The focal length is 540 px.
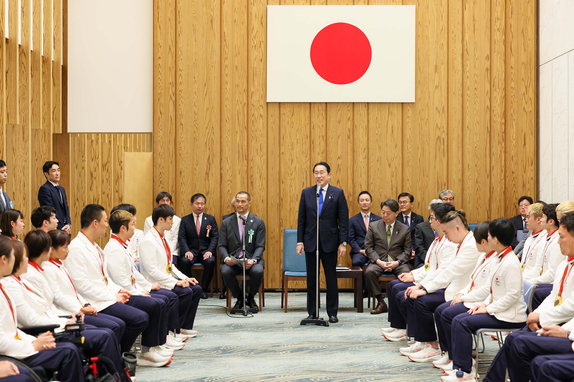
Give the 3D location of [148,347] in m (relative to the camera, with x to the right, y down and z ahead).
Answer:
(-1.06, 1.20, 4.11)

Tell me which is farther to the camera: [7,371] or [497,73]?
[497,73]

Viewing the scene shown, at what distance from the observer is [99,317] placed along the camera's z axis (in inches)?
139

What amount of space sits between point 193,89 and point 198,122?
44cm

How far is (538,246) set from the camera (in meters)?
4.55

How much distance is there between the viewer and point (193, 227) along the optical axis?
690cm

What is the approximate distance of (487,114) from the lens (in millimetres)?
7227

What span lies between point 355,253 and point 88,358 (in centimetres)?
416

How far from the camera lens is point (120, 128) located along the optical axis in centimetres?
719

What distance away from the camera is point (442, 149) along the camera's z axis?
7.26 meters

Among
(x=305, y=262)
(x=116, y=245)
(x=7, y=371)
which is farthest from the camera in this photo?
(x=305, y=262)

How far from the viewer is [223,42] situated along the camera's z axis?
7242 millimetres

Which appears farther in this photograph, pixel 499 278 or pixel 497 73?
pixel 497 73

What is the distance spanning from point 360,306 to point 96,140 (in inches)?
171

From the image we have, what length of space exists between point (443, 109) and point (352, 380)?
4615mm

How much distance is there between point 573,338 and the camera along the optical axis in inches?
109

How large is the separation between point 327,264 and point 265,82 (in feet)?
9.25

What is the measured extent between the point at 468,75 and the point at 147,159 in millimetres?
4503

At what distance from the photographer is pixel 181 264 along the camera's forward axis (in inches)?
265

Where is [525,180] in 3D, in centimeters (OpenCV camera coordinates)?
(320, -14, 721)

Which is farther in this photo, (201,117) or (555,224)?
(201,117)

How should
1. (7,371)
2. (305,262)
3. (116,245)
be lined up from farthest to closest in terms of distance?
(305,262), (116,245), (7,371)

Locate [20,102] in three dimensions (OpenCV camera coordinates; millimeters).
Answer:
(-3155, -1054, 6359)
